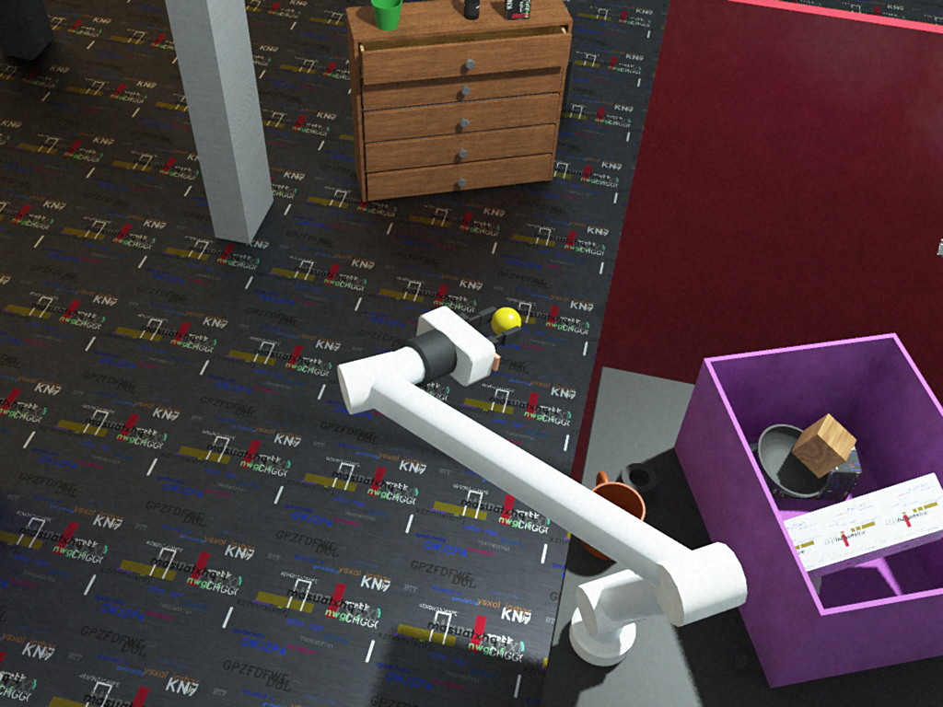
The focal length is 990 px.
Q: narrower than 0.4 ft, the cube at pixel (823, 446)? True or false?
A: true
